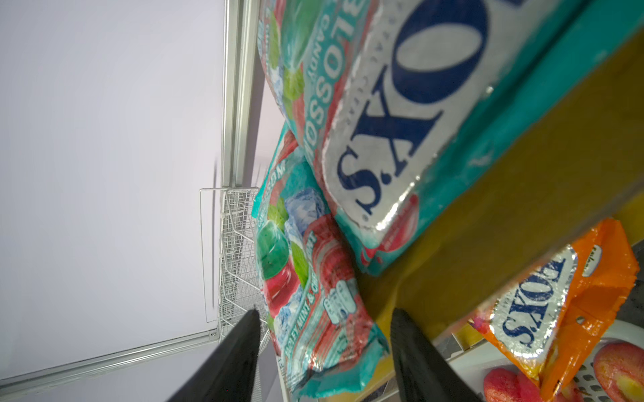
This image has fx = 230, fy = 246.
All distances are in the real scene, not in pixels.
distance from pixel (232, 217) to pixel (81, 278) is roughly 334 millimetres
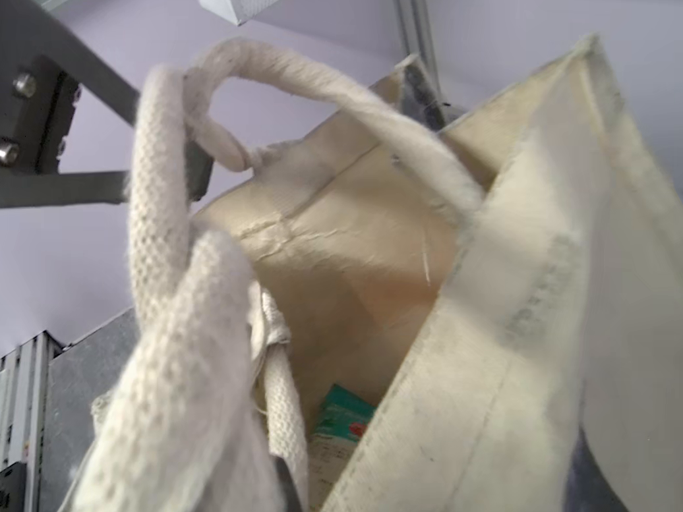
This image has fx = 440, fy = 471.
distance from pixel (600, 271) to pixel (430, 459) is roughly 104 millimetres
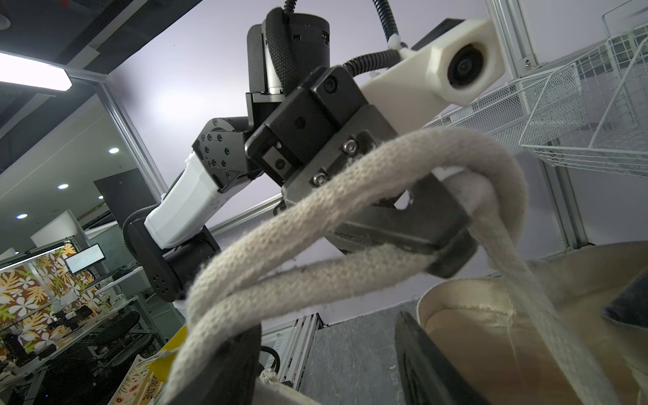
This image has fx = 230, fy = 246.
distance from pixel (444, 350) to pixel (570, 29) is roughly 543 millimetres
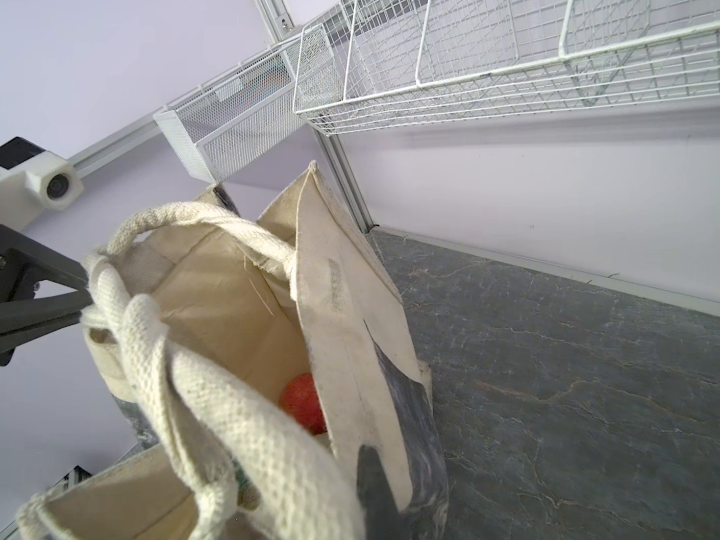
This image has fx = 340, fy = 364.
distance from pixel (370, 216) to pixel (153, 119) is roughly 476 millimetres
